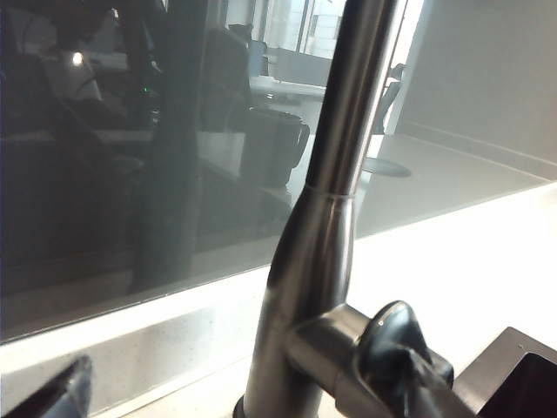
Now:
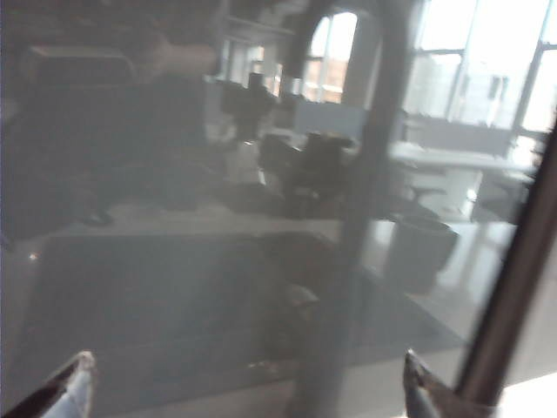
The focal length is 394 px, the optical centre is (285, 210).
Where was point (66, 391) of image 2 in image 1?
on the gripper
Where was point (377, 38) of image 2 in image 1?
out of view
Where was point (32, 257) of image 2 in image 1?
out of view
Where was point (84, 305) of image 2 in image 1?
out of view
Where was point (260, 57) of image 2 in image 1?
out of view
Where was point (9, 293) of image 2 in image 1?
out of view
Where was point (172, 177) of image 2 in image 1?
out of view
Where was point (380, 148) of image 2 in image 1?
out of view
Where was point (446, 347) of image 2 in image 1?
hidden
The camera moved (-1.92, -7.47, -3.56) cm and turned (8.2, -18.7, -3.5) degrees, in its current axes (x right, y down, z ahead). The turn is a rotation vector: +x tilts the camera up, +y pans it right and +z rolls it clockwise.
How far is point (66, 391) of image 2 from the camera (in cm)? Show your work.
Same point in image 1: it moves with the camera, so can't triangulate
Estimated depth ≈ 8.5 cm
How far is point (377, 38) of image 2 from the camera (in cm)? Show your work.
Same point in image 1: out of view, so can't triangulate
Estimated depth ≈ 21.6 cm
